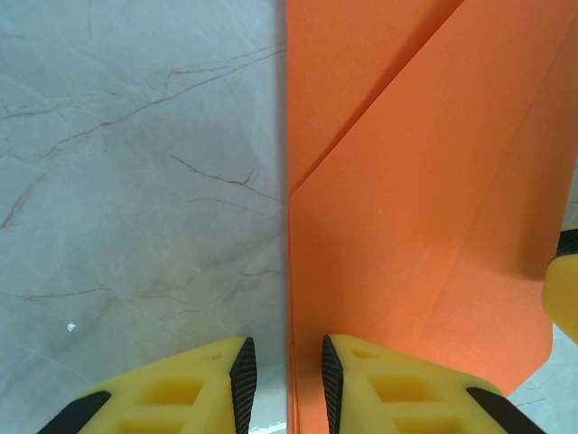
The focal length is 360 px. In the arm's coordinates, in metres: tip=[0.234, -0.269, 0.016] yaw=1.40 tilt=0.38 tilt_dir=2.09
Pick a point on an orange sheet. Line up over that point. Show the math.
Orange sheet: at (432, 135)
Where the gripper would land: (285, 349)
Offset right in the picture ≈ 0.037 m
Offset up in the picture ≈ 0.055 m
Picture right, in the arm's axes = (cos(yaw), sin(yaw)) = (cos(1.40), sin(1.40)) = (0.170, 0.985)
Picture up, in the arm's axes = (-sin(yaw), cos(yaw)) = (-0.985, 0.170)
Move = offset right × picture right + offset up × picture up = 0.037 × (0.170, 0.985) + 0.055 × (-0.985, 0.170) = (-0.048, 0.046) m
Target = tip + move = (0.234, -0.269) + (-0.048, 0.046) = (0.186, -0.223) m
Length of the move = √((-0.048)² + 0.046²) = 0.066 m
Lined up to begin with (within 0.02 m)? 0.066 ≥ 0.02, so no
